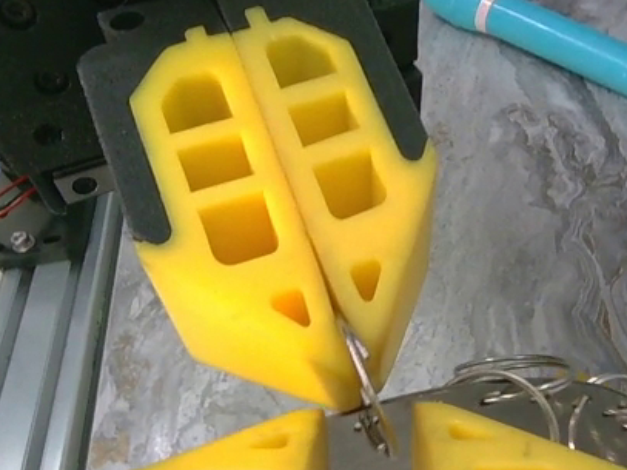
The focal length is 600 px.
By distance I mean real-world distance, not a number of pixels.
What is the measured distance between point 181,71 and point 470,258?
26.1 cm

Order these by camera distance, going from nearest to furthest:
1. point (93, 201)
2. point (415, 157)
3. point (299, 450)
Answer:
point (299, 450)
point (415, 157)
point (93, 201)

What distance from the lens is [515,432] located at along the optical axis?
0.259 ft

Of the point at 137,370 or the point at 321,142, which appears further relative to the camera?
the point at 137,370

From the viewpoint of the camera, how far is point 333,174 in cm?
10.1

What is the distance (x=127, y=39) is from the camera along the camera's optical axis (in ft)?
0.355

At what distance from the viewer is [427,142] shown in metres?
0.102

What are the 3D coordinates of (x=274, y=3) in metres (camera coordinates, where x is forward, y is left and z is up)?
(0.110, 0.007, 0.043)

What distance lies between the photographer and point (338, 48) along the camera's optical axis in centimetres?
10.7

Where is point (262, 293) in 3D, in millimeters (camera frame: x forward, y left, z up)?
(90, 7, -9)

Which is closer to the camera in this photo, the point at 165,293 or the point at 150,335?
the point at 165,293

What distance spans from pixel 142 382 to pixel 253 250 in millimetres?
239

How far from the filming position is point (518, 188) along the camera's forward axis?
0.365 metres

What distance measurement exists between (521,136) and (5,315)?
33.7 cm

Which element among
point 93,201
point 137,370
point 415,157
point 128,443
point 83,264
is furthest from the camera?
point 93,201

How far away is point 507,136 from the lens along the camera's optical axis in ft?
1.304

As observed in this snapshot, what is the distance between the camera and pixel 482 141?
39.9 cm

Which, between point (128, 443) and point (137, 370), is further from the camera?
point (137, 370)

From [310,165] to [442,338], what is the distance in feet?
0.743

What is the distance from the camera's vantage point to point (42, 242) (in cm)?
38.0

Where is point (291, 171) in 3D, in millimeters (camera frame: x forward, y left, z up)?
(99, 3, 10)

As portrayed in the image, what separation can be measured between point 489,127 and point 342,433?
1.130 feet

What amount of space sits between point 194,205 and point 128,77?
27 millimetres
